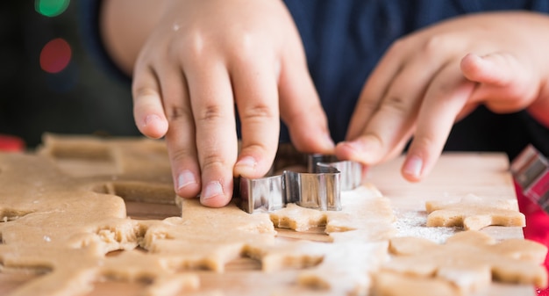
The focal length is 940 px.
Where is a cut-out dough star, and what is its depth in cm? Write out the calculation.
Position in the image: (474, 213)
Edge pixels: (427, 212), (524, 215)
Size in pixels = √((524 − 427)² + (215 − 212)²) = 97 px
Actual size ≈ 3.8 cm
Depth = focal length × actual size / size in pixels = 940 × 3.8 / 97 = 36.8 cm
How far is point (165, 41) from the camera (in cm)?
42.9
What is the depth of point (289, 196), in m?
0.391
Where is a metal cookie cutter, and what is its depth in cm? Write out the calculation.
Position in the image: (300, 183)
Edge pixels: (239, 194), (361, 172)
Size in pixels = √((361 − 239)² + (194 − 172)²) = 124 px
Actual size ≈ 5.1 cm
Depth = focal length × actual size / size in pixels = 940 × 5.1 / 124 = 38.7 cm
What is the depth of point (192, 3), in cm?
43.8
